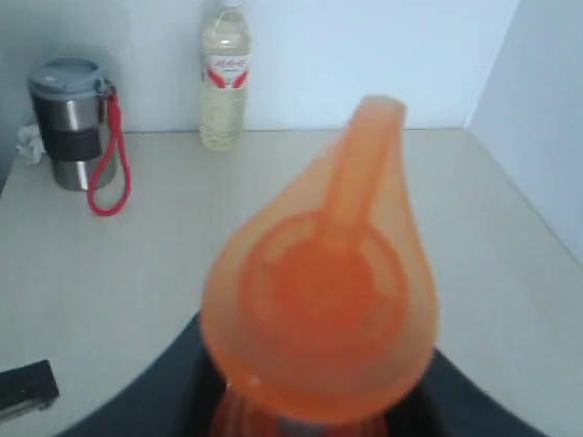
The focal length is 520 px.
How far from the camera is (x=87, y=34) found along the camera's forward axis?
0.666 meters

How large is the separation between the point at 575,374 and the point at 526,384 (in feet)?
0.190

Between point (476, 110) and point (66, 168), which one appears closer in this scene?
point (66, 168)

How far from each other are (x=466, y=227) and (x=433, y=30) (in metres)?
0.300

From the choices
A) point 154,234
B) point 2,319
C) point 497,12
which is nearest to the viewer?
point 2,319

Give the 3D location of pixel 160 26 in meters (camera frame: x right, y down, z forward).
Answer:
(-0.170, -0.250, 0.675)

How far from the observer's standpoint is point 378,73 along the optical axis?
30.91 inches

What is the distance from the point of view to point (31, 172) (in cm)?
68.5

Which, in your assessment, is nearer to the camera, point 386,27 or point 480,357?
point 480,357

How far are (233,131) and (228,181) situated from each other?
0.280 ft

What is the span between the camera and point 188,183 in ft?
2.289

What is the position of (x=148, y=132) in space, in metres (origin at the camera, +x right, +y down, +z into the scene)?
(-0.215, -0.129, 0.781)

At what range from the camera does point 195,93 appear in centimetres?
74.9

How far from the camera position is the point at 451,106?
33.69 inches

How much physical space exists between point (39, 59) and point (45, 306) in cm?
33.9

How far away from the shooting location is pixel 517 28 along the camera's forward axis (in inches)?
29.55

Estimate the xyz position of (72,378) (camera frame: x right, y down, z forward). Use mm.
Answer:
(-192, 141, 472)

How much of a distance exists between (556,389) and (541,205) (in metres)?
0.294

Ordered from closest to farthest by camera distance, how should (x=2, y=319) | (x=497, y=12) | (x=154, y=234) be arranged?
(x=2, y=319)
(x=154, y=234)
(x=497, y=12)

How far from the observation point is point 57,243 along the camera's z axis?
0.593 meters

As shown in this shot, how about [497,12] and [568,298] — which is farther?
[497,12]

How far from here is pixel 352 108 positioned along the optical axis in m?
0.820

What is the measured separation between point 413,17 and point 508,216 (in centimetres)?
31.4
